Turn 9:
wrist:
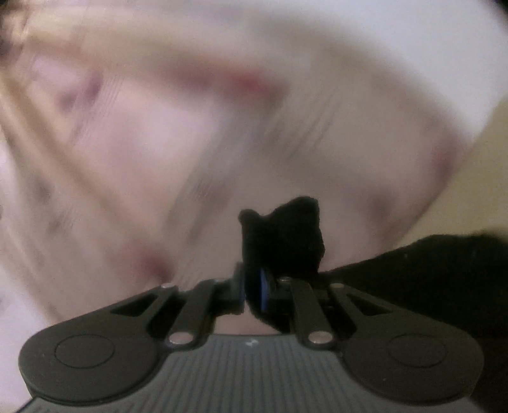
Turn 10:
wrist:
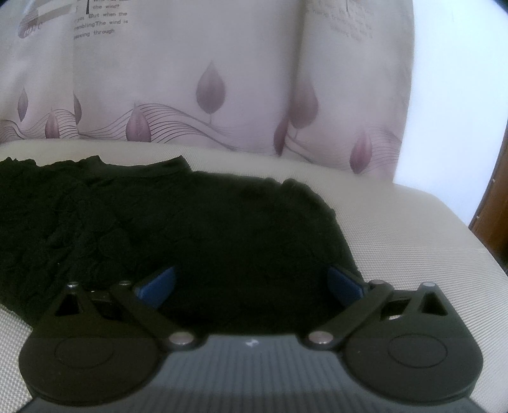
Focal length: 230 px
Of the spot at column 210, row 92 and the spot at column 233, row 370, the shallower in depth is the spot at column 233, row 370.
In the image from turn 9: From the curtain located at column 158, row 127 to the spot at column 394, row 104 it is 437 mm.
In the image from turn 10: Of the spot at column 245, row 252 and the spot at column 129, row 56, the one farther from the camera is the spot at column 129, row 56.
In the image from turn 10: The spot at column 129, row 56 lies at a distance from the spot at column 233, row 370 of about 467 mm.
